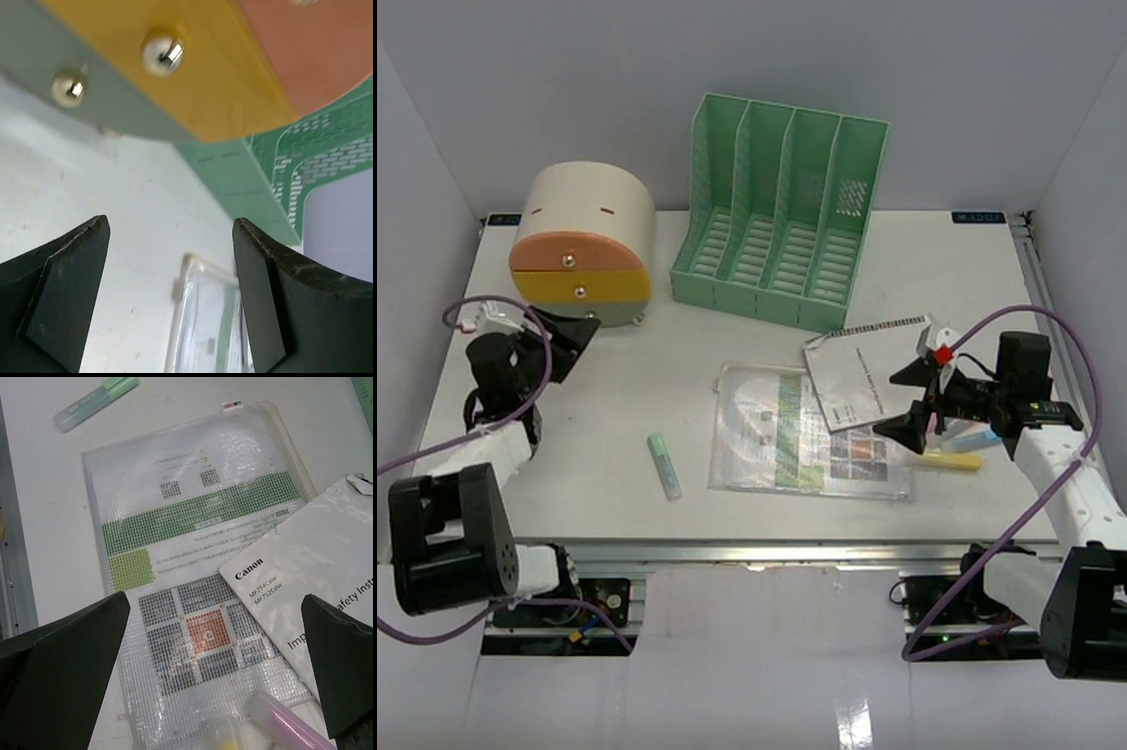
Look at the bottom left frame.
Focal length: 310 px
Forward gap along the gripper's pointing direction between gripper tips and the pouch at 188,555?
12.0 centimetres.

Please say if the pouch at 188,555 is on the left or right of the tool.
Left.

